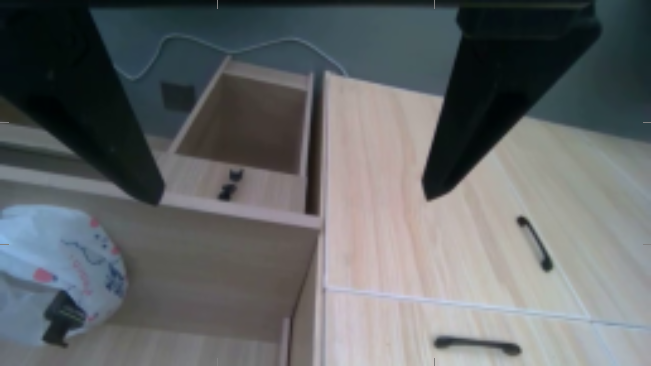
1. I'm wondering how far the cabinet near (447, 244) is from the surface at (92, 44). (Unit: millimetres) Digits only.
574
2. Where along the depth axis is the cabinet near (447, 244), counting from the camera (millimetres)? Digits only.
570
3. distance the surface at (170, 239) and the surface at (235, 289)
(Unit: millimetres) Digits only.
171
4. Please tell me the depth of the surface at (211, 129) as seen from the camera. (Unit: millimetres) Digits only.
911
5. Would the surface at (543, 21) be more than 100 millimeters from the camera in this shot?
no
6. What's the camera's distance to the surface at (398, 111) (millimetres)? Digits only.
890
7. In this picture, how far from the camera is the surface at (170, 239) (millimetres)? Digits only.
571
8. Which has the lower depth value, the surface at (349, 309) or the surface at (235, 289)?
surface at (349, 309)
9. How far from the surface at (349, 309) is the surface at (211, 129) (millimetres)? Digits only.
651
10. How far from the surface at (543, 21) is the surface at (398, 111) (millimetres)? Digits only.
850
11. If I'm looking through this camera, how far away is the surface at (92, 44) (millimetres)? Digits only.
89
